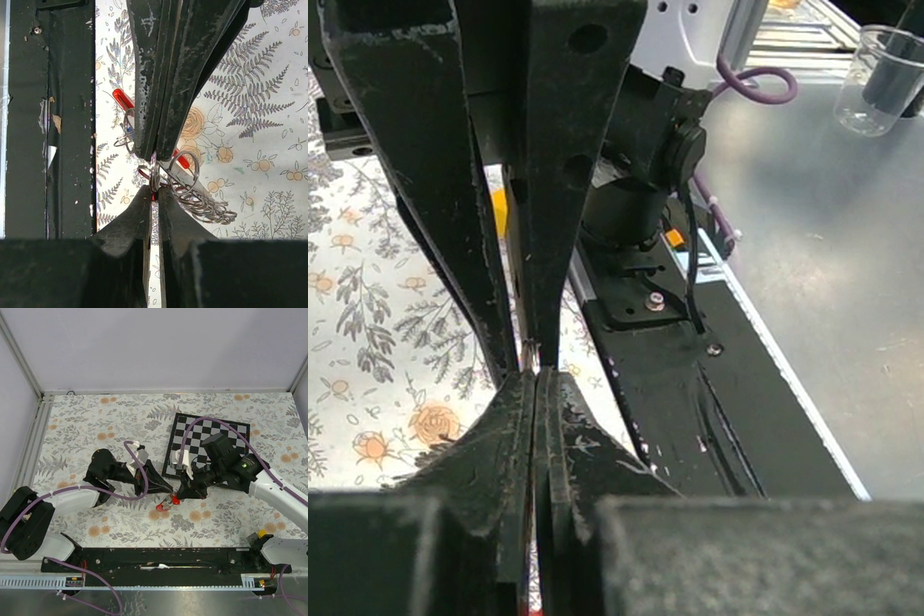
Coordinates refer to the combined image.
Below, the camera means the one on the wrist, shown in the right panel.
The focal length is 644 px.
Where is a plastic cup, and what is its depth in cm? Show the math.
Location: (884, 76)
Endpoints: (870, 136), (907, 32)
Apparent size = √((907 − 870)² + (136 − 32)²) = 110 px
Actual size ≈ 11.2 cm
Depth = focal length × actual size / apparent size = 644 × 11.2 / 110 = 65.6 cm
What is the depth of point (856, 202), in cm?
61.2
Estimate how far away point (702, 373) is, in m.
0.433
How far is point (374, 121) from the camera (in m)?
0.113
